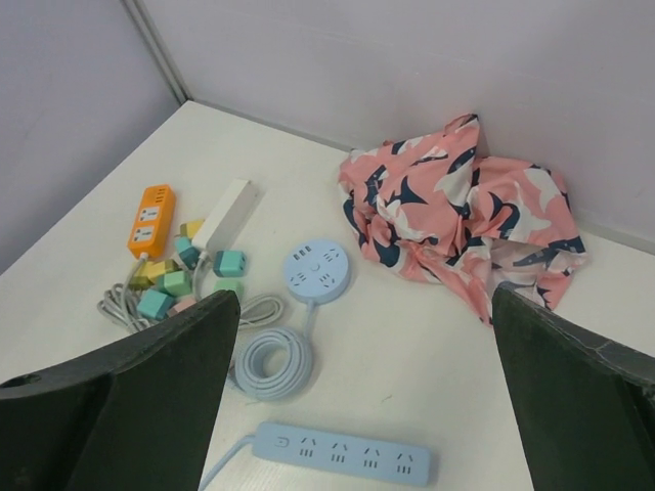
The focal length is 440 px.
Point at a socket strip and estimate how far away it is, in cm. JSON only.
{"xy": [386, 460], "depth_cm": 55.0}
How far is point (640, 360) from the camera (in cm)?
8.6
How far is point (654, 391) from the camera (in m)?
0.066
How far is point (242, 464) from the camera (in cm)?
59.1
